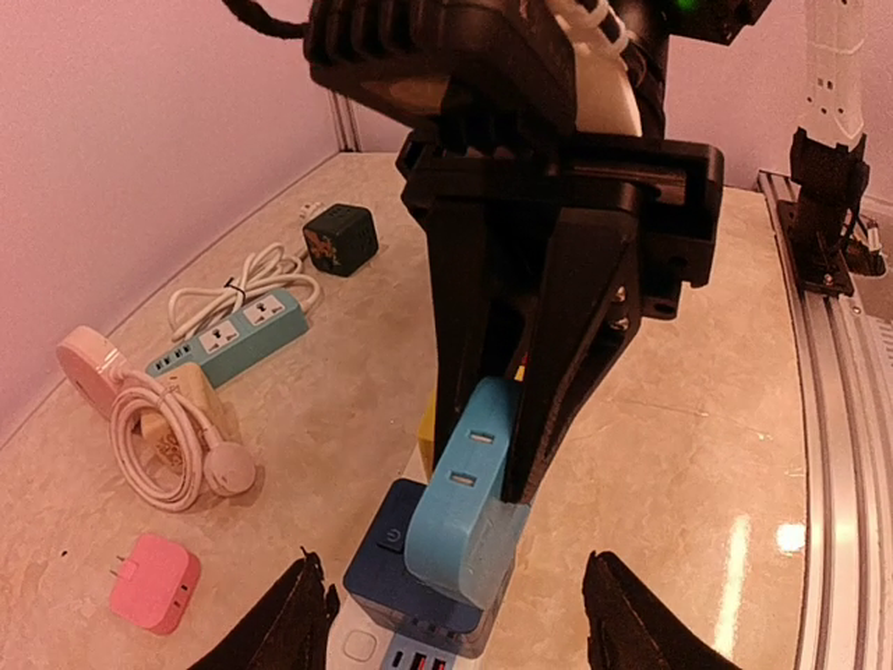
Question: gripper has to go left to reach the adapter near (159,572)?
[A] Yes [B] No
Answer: [A] Yes

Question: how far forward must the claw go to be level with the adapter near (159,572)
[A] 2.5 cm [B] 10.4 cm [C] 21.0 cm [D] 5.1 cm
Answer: [B] 10.4 cm

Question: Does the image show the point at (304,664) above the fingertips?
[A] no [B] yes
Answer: [A] no

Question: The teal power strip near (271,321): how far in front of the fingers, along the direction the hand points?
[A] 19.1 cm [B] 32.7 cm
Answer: [B] 32.7 cm

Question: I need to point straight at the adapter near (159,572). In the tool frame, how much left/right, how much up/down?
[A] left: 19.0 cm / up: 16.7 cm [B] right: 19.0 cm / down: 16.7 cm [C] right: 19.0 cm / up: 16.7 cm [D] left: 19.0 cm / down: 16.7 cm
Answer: [D] left: 19.0 cm / down: 16.7 cm

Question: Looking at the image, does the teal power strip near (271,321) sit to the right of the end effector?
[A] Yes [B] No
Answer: [B] No

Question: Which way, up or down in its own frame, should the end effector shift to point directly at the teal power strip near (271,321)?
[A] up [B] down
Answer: [B] down

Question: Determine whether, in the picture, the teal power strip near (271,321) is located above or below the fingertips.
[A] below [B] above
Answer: [B] above

